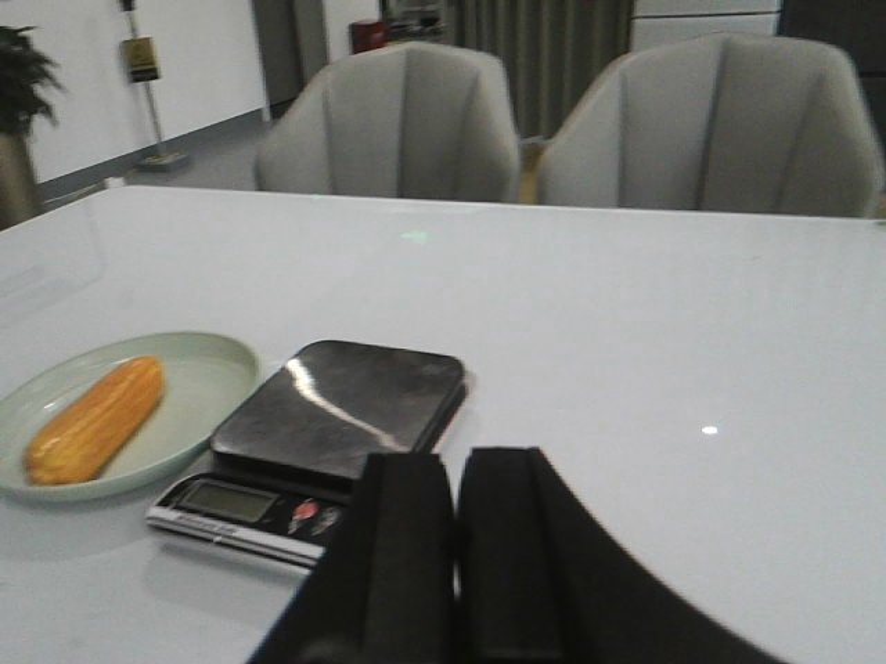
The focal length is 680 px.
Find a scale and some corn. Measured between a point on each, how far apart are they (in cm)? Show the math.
Scale: pixel (269, 490), depth ~ 41.0 cm
Corn: pixel (78, 441), depth ~ 44.4 cm
Offset in the image plane ~ 13.3 cm
Depth offset = 44.4 - 41.0 = 3.4 cm
Total distance = sqrt(offset in the image plane**2 + depth offset**2) = sqrt(13.3**2 + 3.4**2) = 13.7 cm
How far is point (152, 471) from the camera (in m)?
0.432
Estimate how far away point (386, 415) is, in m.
0.444
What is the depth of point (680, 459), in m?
0.444
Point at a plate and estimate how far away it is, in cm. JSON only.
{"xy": [211, 372], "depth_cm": 56.9}
